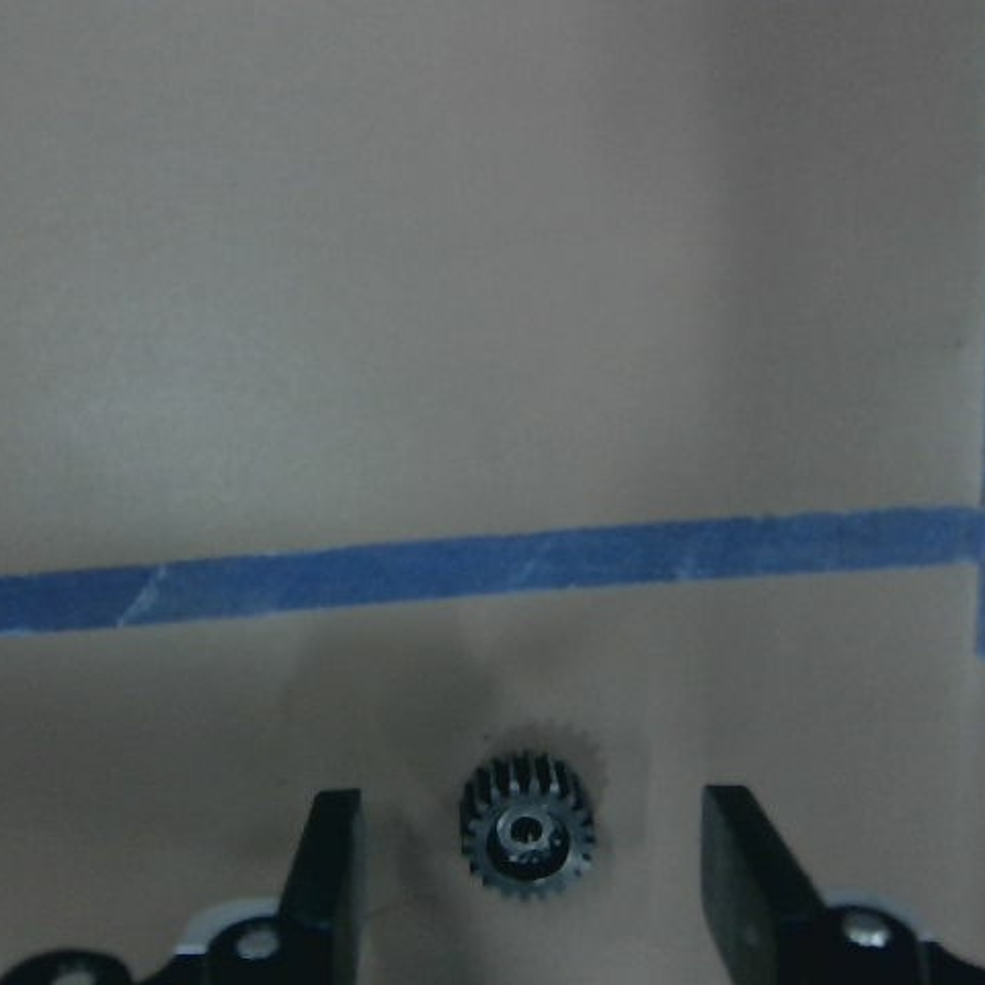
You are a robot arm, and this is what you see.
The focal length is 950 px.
Please work out how wide the bearing gear at [526, 819] is. Roughly is fine.
2 cm.
